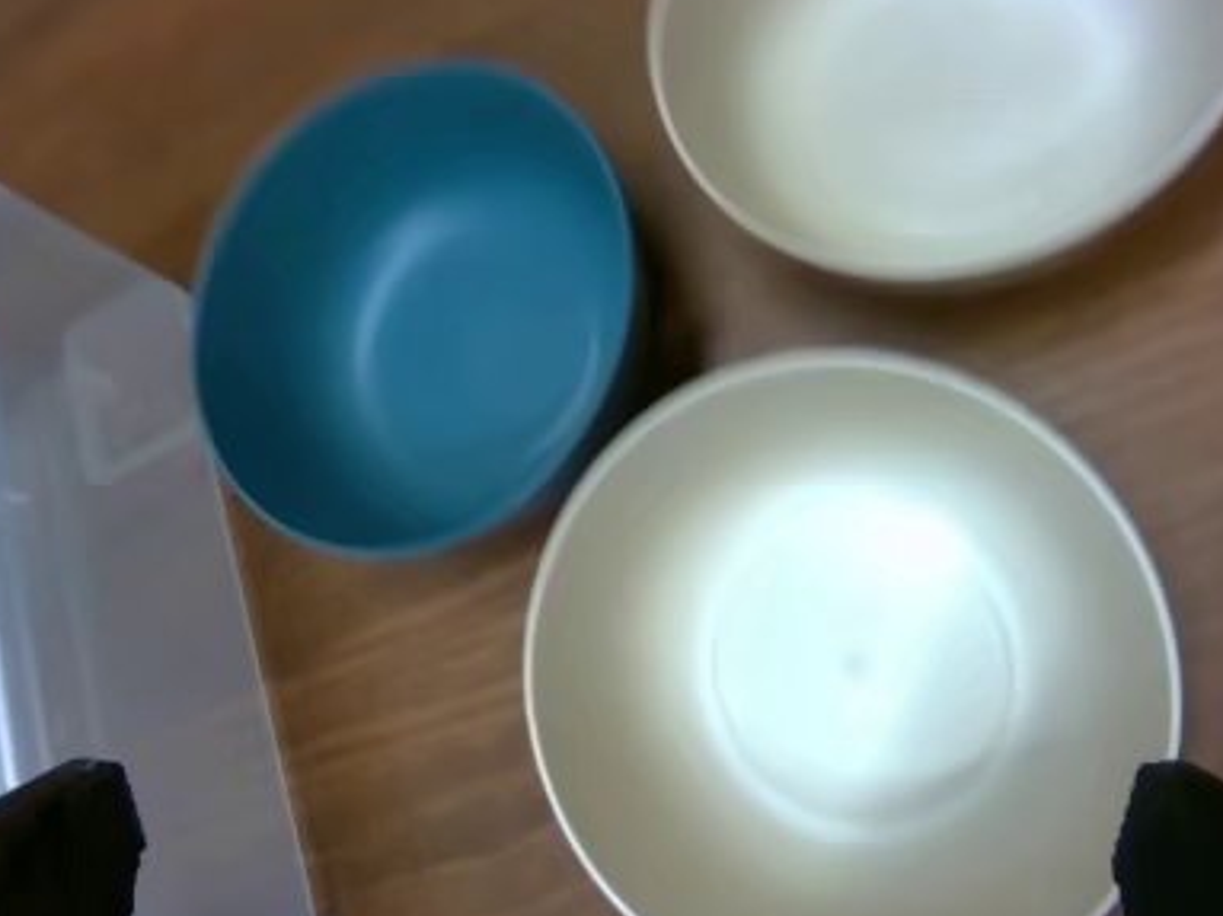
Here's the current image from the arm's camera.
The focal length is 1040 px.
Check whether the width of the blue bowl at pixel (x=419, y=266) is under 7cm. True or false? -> False.
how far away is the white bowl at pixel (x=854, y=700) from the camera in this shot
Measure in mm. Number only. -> 324
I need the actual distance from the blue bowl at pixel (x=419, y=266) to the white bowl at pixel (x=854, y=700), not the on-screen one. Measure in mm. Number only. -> 229
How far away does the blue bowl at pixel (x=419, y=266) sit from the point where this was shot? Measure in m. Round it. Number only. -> 0.41
